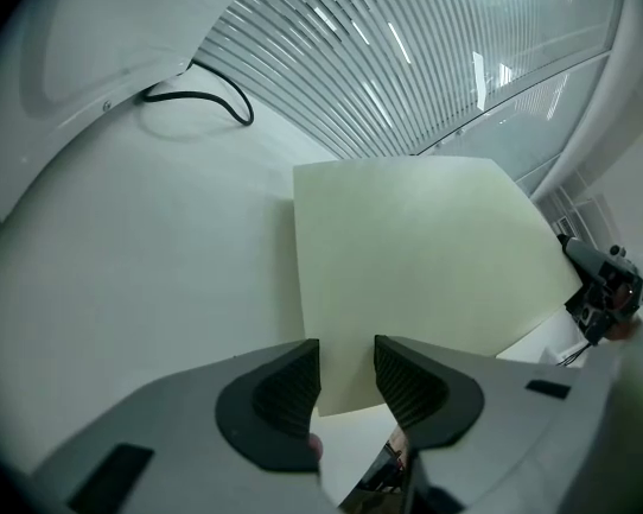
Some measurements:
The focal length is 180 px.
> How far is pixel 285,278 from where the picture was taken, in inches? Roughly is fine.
7
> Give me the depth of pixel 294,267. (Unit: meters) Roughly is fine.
0.19
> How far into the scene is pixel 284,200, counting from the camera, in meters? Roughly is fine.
0.22
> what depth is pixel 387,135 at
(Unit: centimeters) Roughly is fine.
47
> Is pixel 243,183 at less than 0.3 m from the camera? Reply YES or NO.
YES
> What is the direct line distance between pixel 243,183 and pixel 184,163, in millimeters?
64
